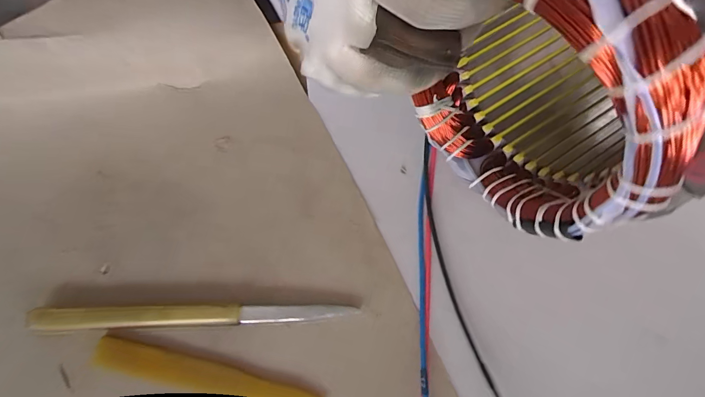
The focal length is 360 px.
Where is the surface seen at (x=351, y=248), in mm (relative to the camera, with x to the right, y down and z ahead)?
(0, 32, 226)

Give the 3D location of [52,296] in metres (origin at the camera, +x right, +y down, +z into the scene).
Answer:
(-0.179, 0.058, 0.215)

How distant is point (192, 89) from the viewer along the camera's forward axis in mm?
261

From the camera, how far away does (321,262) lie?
22.3 cm

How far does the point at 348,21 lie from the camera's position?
149mm

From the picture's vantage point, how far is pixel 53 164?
9.59 inches

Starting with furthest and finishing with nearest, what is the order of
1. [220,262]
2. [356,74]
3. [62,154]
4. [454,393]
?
[62,154], [220,262], [454,393], [356,74]

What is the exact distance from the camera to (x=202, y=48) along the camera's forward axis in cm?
24.9

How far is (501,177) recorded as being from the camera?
214 millimetres

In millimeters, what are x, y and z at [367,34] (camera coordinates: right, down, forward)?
(6, -69, 152)

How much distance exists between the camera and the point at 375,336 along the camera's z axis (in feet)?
0.683

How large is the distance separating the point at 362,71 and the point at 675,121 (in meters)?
0.118

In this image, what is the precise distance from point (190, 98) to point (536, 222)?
23.9 centimetres

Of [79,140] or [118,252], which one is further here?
[79,140]

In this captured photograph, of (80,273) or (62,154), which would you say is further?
(62,154)

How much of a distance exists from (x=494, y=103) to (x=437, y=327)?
140 millimetres

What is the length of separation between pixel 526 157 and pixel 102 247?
26.8 cm

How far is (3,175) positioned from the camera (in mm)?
242

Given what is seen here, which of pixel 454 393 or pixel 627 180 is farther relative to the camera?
pixel 454 393

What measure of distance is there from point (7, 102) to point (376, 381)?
0.299 metres

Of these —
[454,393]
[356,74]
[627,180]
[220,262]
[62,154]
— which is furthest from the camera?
[62,154]

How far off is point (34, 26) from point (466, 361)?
12.53 inches

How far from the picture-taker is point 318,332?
208mm
